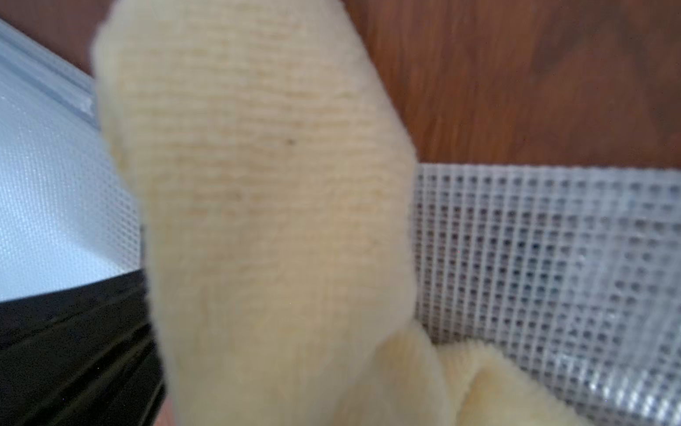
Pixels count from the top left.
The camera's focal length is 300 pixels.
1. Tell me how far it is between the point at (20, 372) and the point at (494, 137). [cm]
approx. 10.8 centimetres
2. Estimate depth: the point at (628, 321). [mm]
approx. 65 millimetres
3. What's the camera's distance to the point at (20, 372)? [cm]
approx. 6.2 centimetres
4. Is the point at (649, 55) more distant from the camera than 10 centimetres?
no
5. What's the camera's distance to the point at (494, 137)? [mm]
approx. 63 millimetres
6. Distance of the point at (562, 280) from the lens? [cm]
approx. 6.7 centimetres
